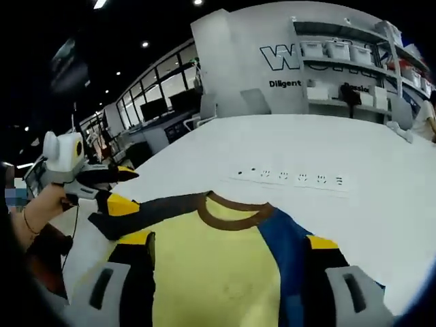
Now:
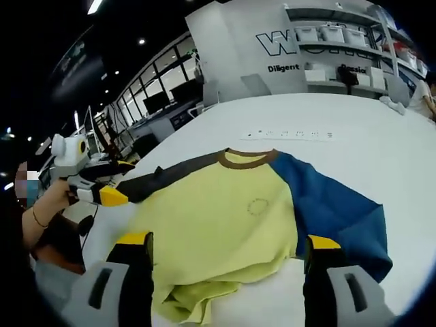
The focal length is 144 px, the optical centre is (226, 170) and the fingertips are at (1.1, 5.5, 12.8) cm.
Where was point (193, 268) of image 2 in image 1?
out of view
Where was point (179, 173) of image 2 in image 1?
[153, 216]
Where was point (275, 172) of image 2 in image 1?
[265, 243]
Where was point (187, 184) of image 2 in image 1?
[159, 236]
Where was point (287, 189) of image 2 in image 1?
[277, 273]
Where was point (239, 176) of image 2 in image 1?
[219, 239]
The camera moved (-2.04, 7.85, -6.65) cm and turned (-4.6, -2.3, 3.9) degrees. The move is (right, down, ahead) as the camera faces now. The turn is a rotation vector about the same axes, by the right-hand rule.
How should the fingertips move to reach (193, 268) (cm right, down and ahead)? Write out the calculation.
In image 1: out of view, so can't triangulate
Estimated depth ≈ 15.5 cm
Right of the camera ≈ -4.4 cm
Down from the camera ≈ 12.9 cm
From the fingertips = (right, down, depth) - fingertips = (-4.4, 12.9, 15.5) - (1.1, 5.5, 12.8) = (-5.5, 7.4, 2.7) cm
Between the fingers? no
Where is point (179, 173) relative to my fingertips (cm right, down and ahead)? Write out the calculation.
In image 1: (153, 216)
Lens distortion: too large to triangulate
Estimated depth ≈ 34.4 cm
Right of the camera ≈ -11.6 cm
Down from the camera ≈ 0.7 cm
From the fingertips = (right, down, depth) - fingertips = (-11.6, 0.7, 34.4) - (1.1, 5.5, 12.8) = (-12.7, -4.8, 21.6) cm
Between the fingers? no
